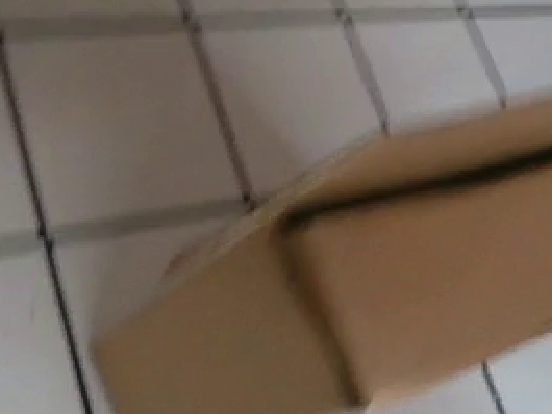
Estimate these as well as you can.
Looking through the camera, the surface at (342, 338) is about twenty-one centimetres away.
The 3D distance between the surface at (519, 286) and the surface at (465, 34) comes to thirty-one centimetres.
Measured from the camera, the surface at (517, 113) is twenty-one centimetres away.
